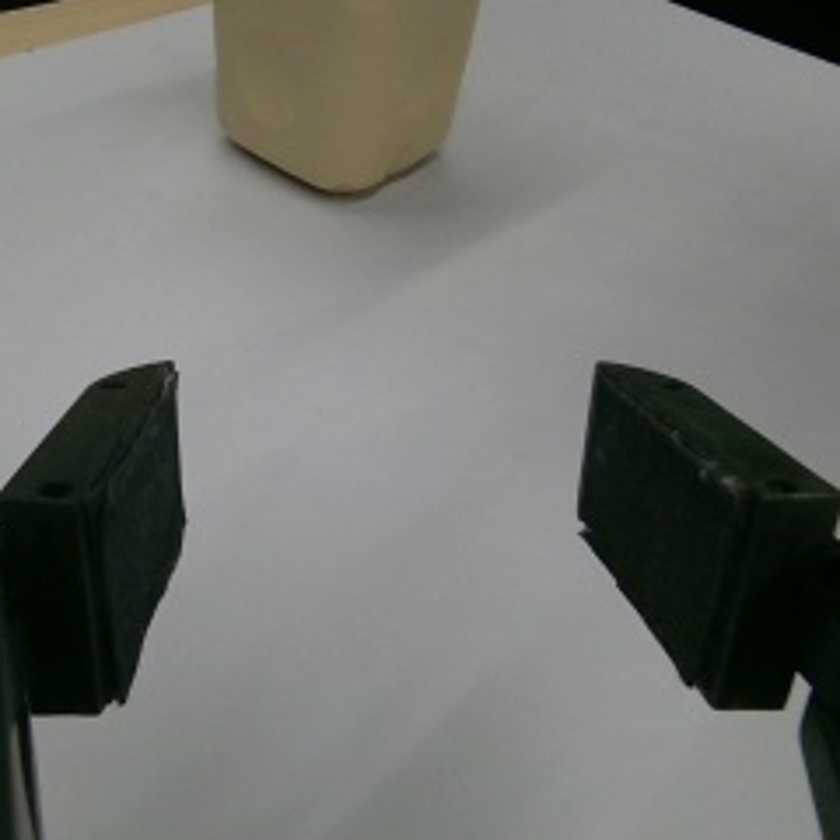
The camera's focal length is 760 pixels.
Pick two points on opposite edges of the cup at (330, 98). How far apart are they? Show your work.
Physical span ≈ 9.6 cm
Opposite edges: (218, 98), (456, 98)
Apparent span = 456 − 218 = 238 px
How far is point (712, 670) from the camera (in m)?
0.084
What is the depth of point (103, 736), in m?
0.161
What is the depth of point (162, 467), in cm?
9.4
